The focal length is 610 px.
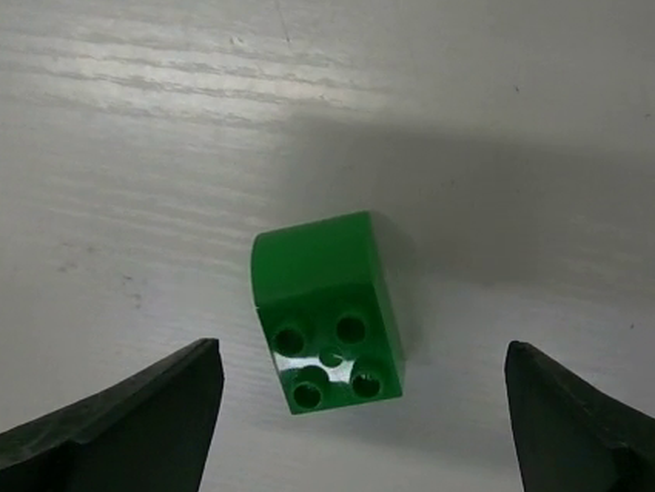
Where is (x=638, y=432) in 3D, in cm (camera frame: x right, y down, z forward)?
(4.6, 2.7, 8.3)

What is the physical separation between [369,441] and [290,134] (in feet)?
0.312

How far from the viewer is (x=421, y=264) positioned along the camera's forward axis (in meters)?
0.165

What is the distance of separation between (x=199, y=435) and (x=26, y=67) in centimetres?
10.6

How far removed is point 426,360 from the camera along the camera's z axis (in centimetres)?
17.3

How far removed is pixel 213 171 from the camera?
0.167 metres

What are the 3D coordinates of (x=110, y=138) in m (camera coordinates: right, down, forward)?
(-0.058, -0.029, 0.169)

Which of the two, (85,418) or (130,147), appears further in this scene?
(130,147)

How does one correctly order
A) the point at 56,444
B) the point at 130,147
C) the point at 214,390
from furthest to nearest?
the point at 130,147
the point at 214,390
the point at 56,444

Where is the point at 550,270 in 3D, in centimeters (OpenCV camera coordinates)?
(6.1, 0.7, 15.9)

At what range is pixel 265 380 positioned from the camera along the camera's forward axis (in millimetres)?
183

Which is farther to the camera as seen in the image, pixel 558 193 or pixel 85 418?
pixel 558 193

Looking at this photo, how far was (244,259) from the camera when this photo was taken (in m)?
0.173

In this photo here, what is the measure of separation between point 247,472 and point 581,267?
12.2 cm

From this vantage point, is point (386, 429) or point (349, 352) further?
point (386, 429)

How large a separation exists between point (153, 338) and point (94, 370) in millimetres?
24

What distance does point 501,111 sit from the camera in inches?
5.90

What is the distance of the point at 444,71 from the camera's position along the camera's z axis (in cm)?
15.0

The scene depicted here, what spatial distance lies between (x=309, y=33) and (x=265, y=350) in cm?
8.9

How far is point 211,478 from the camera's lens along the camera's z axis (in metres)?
0.198

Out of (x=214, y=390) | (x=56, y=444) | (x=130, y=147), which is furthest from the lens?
(x=130, y=147)

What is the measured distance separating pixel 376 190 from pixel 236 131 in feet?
0.130

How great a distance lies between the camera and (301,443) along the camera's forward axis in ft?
0.618
